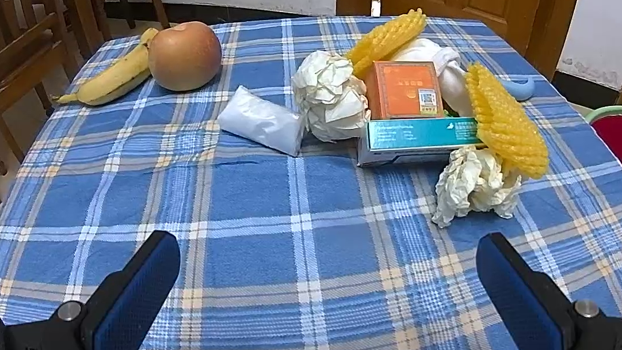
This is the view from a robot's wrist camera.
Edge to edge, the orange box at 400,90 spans 2 inches.
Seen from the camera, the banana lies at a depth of 12 inches.
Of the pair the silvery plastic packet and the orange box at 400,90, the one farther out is the silvery plastic packet.
